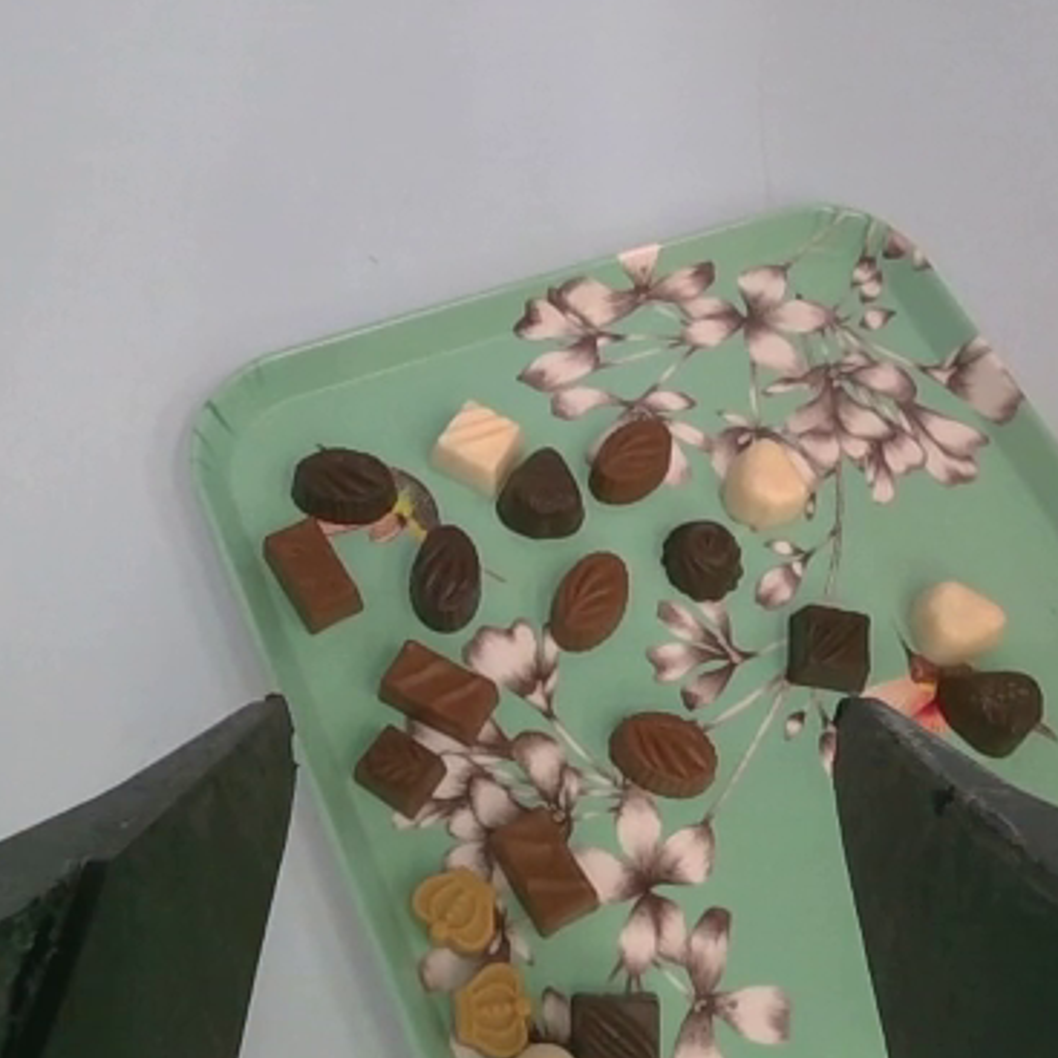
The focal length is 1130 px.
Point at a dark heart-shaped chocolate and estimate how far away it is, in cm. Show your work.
Position in the image: (543, 508)
Opposite edges: (501, 520), (576, 482)
Span in the image = sqrt((576 - 501)^2 + (520 - 482)^2) = 84 px
Actual span: about 2.9 cm
Distance = focal length * actual span / span in the image = 1130 * 2.9 / 84 = 39.0 cm
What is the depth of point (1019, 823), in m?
0.10
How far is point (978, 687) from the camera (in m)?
0.38
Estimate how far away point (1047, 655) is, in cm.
41.0
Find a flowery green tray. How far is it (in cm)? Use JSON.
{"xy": [805, 324], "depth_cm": 46.2}
